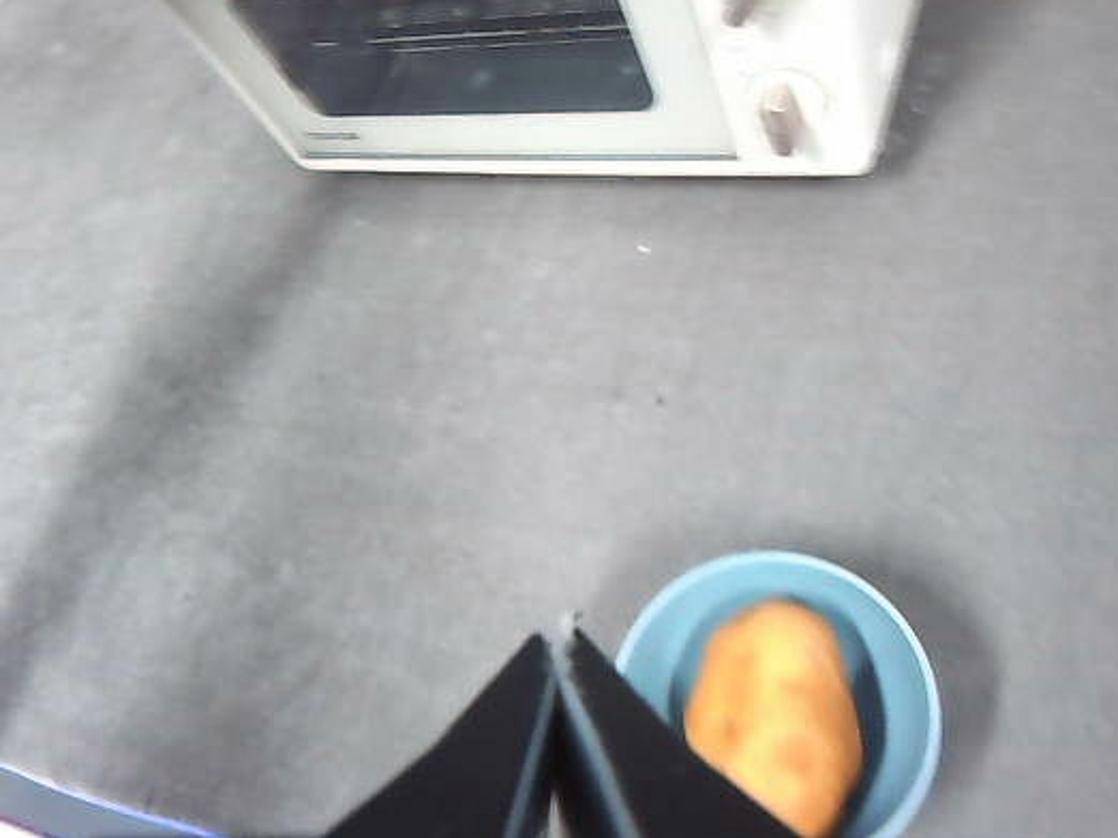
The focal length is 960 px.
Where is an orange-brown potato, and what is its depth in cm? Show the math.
Location: (778, 712)
Endpoints: (706, 647), (863, 765)
Apparent size = √((863 − 706)² + (765 − 647)²) = 196 px
Actual size ≈ 7.1 cm
Distance = focal length × actual size ÷ apparent size = 960 × 7.1 ÷ 196 = 34.8 cm
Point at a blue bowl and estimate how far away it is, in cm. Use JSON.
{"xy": [889, 695], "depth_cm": 37.1}
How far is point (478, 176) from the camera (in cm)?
60.2
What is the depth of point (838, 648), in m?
0.380
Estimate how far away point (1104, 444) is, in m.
0.407
